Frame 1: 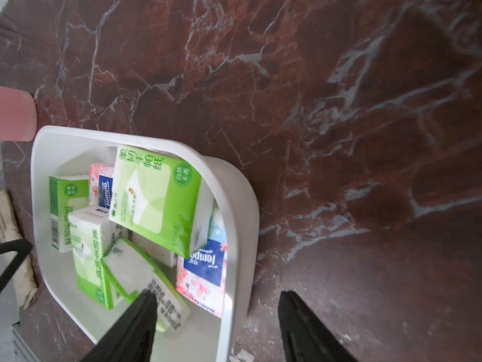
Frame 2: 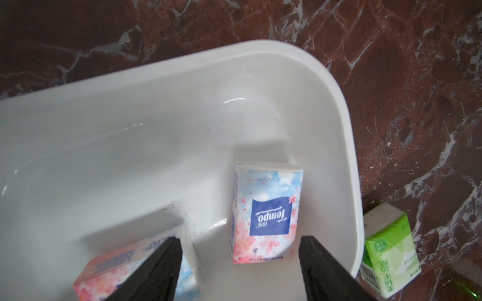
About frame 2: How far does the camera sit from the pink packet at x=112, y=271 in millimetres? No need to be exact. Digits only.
115
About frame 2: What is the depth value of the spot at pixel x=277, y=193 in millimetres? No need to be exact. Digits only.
128
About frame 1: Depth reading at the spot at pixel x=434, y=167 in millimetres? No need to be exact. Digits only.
115
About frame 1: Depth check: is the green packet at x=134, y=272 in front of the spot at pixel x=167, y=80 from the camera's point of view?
Yes
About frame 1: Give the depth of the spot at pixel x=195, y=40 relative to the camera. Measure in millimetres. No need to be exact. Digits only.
167
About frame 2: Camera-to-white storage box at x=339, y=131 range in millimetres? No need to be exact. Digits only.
96
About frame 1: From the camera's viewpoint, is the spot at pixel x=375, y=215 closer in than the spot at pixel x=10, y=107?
Yes
